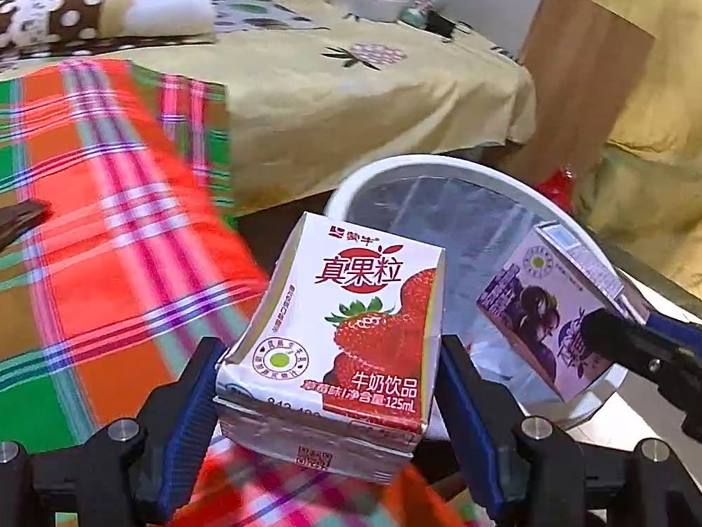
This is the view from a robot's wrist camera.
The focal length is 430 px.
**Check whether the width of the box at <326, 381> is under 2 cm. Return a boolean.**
False

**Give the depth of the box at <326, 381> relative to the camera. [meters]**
0.095

